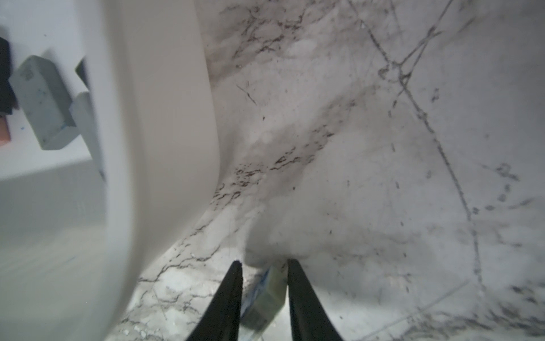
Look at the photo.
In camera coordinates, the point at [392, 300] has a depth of 3.5 inches.
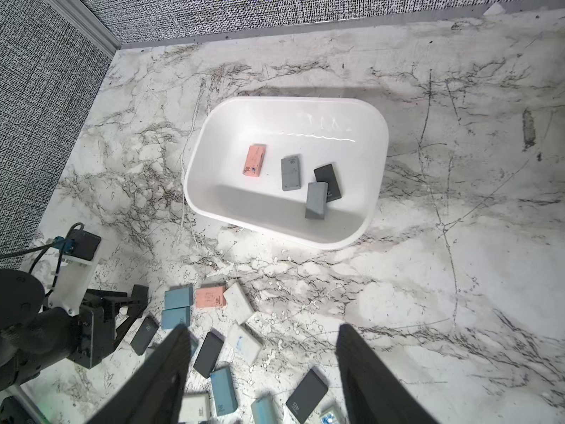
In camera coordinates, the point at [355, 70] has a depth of 14.3 inches.
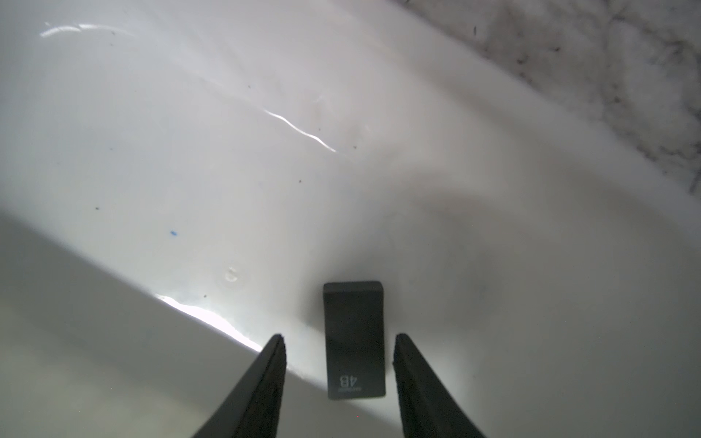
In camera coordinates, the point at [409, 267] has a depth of 4.1 inches.
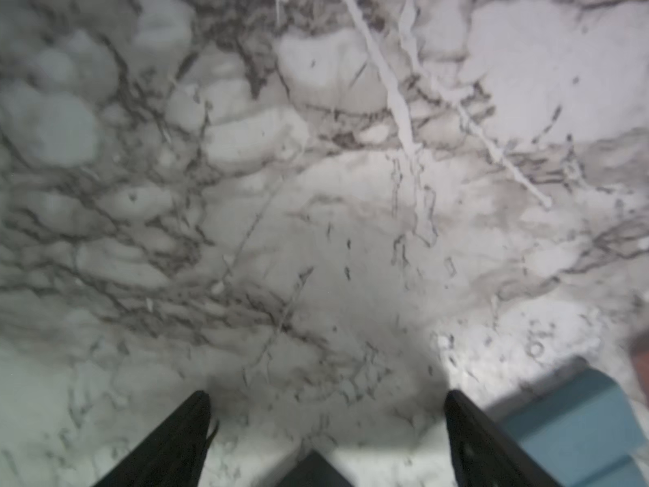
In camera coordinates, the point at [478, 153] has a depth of 3.4 inches.
